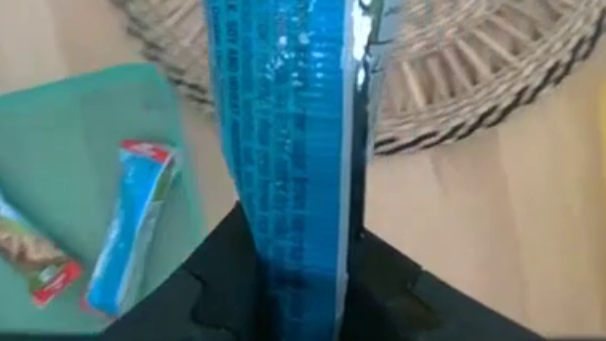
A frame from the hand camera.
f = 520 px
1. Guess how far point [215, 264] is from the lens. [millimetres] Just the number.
71
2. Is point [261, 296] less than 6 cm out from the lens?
no
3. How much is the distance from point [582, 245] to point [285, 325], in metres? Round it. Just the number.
0.37
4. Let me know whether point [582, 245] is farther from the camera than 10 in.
yes
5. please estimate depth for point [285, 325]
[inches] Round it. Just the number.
3
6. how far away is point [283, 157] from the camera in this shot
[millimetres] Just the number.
72
